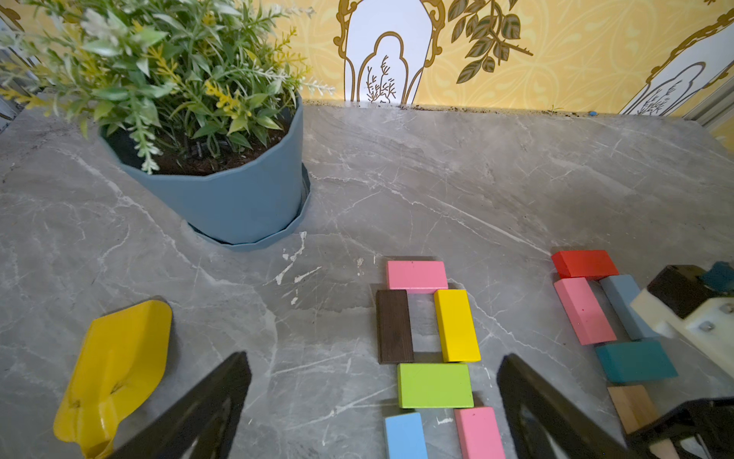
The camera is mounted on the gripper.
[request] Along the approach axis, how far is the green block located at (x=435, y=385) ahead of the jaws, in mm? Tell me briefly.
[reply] Estimated 70 millimetres.
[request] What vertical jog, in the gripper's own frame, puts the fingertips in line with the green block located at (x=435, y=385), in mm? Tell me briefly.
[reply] Should be 121 millimetres down.
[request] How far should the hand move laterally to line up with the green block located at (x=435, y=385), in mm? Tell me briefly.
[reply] Should be 55 millimetres right.
